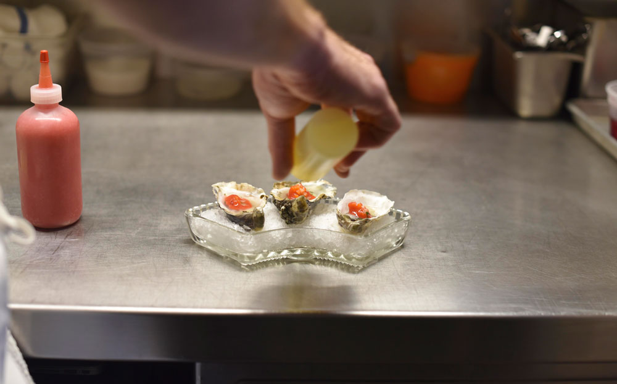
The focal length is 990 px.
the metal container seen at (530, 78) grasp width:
0.102 m
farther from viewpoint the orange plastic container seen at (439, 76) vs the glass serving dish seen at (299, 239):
the orange plastic container
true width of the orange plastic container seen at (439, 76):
0.108 m
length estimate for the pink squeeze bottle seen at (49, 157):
0.184 m
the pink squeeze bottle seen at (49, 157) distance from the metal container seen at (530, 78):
0.792 m
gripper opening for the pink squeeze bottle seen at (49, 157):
0.064 m
